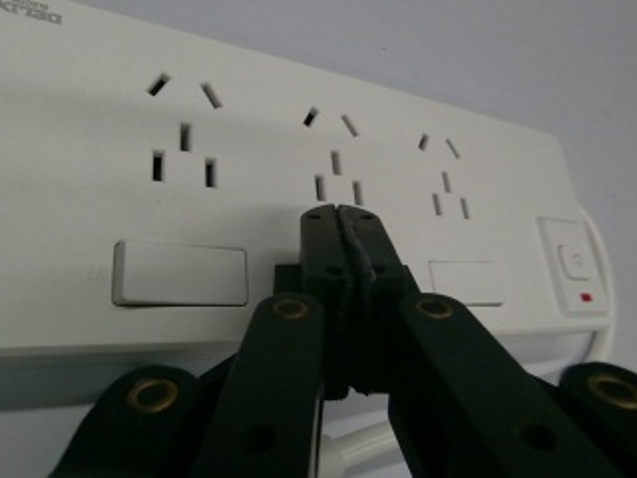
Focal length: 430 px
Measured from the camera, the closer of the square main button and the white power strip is the white power strip.
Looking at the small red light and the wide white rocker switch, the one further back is the small red light.
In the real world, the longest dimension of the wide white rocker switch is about 3 centimeters.
